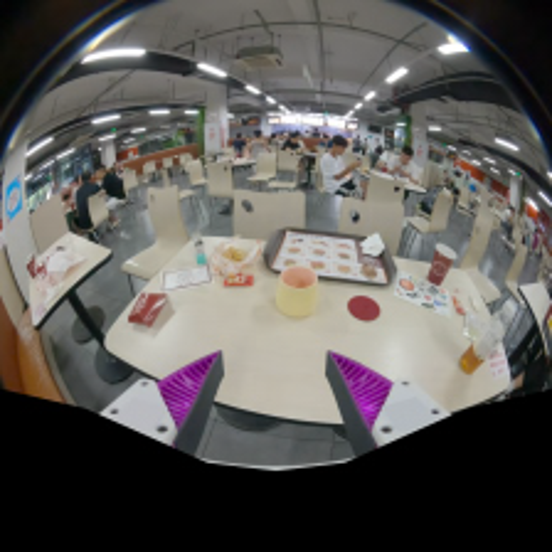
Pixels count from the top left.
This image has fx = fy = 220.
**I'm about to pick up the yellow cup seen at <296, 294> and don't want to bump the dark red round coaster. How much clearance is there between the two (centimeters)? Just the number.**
9.0

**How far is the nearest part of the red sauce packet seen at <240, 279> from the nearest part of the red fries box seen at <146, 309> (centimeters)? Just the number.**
17.1

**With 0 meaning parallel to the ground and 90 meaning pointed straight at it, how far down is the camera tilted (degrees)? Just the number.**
38

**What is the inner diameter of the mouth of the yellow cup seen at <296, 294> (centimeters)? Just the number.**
8.2

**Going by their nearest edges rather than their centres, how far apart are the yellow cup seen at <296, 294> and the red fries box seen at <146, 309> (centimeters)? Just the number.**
29.0

